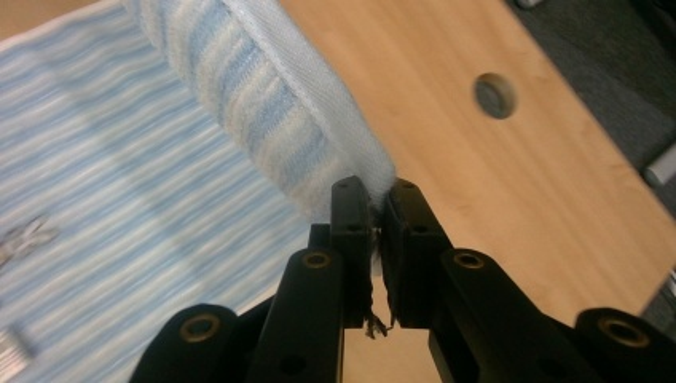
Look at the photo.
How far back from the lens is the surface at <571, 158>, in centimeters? 35.0
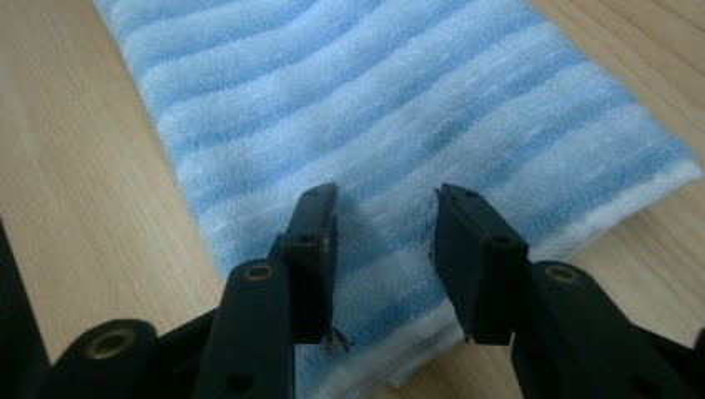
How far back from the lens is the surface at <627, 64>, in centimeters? 13.5
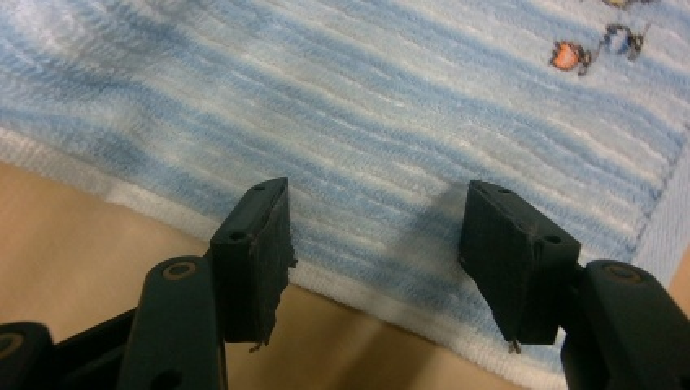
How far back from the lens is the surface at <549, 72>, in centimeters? 13.4
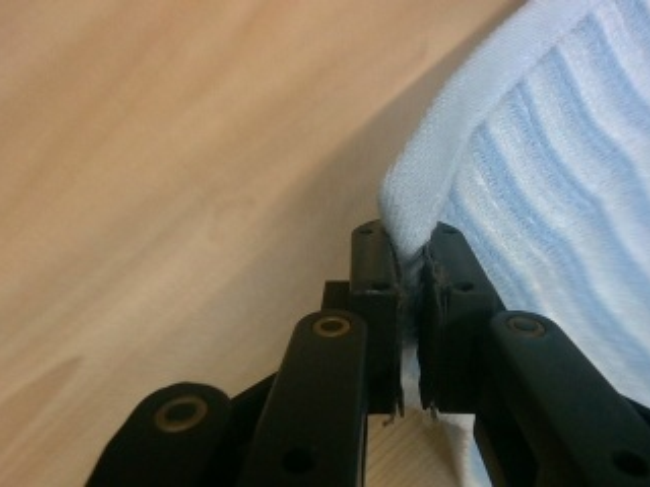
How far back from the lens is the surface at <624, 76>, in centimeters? 16.2
